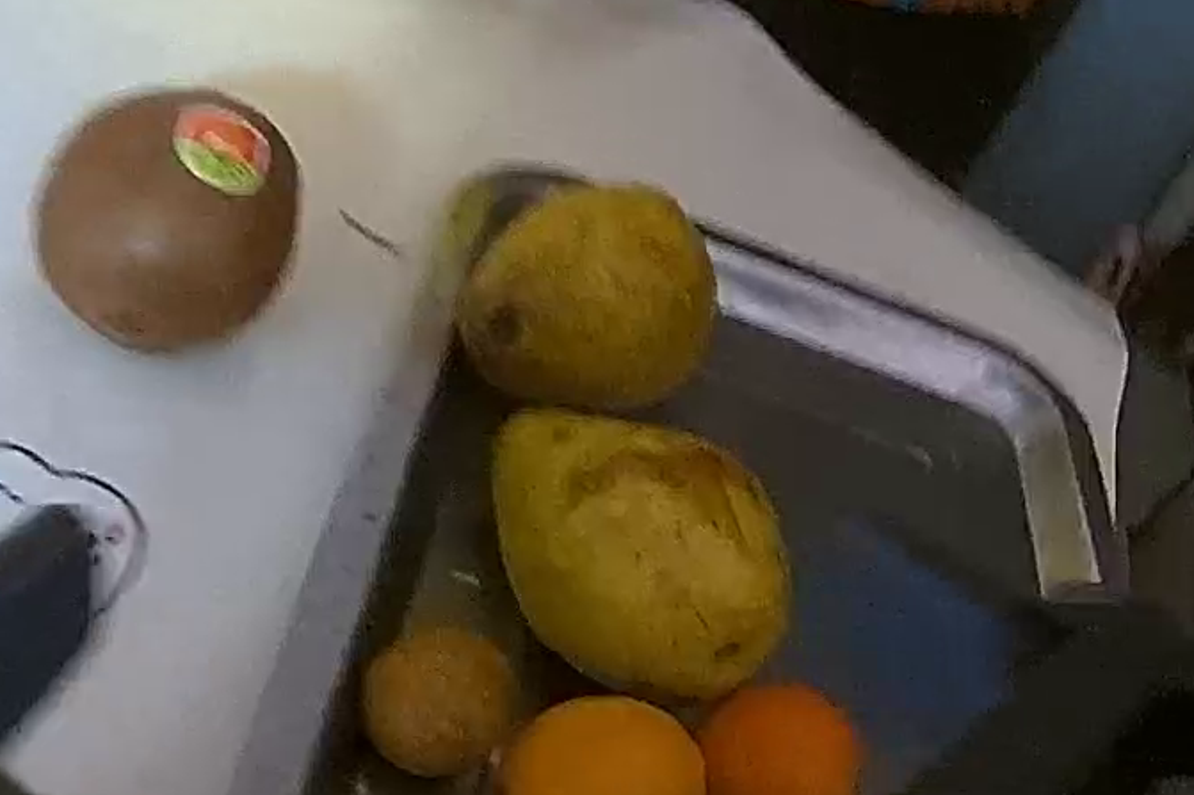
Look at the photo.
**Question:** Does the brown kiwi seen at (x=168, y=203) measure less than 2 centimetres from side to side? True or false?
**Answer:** False.

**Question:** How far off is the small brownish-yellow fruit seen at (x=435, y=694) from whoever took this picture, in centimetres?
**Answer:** About 21.7 centimetres.

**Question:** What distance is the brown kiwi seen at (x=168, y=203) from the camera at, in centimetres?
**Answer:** Around 25.5 centimetres.

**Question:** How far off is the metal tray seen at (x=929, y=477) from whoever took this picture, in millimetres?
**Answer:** I'd say 348 millimetres.

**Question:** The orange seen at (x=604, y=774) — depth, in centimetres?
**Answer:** The depth is 20.4 centimetres.

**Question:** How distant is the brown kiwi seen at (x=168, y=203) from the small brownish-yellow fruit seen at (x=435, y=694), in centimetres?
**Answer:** Straight line: 10.7 centimetres.

